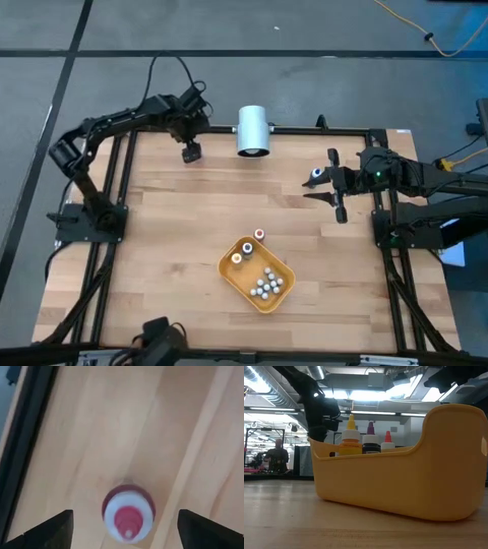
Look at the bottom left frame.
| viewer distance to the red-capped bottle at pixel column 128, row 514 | 11.1cm |
